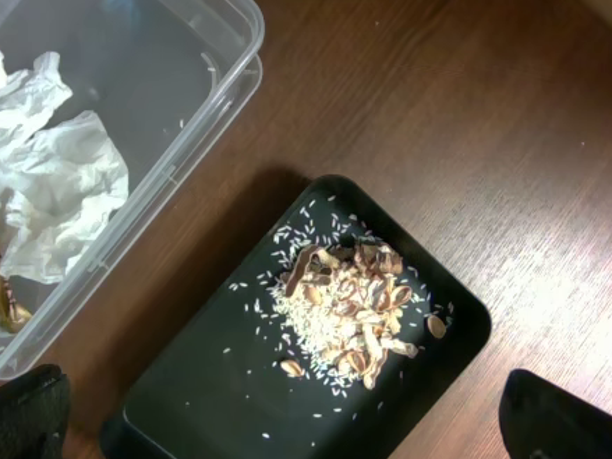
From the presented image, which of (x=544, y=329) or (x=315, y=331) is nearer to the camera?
(x=315, y=331)

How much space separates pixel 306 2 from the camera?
0.36 m

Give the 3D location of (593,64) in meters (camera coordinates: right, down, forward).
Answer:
(0.252, -0.145, 0.407)

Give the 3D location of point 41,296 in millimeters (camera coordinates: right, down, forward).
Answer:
(-198, 50, 326)

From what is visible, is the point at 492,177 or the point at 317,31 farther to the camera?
the point at 492,177

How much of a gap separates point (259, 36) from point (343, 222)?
6.56 inches

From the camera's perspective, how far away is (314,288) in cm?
36.3

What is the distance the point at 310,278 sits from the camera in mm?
364

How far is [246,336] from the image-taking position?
0.37 meters

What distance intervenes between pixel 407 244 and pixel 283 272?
100 mm

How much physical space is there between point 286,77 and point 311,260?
0.15m

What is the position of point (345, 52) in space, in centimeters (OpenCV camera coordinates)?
(3.2, -14.5, 37.1)

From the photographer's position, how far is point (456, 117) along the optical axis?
0.39 m

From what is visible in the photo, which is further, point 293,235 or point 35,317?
point 293,235

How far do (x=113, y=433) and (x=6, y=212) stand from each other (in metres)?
0.19

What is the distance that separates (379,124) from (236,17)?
15.8 cm

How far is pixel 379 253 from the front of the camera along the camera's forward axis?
0.36 meters

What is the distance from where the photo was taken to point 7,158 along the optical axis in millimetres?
308

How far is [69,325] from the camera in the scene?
1.139 feet

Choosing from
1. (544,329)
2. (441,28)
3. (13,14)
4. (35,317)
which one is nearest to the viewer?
(35,317)

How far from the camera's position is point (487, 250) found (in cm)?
40.1

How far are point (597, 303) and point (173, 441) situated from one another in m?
0.39

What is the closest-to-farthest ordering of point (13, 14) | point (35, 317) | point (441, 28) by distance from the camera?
1. point (35, 317)
2. point (13, 14)
3. point (441, 28)
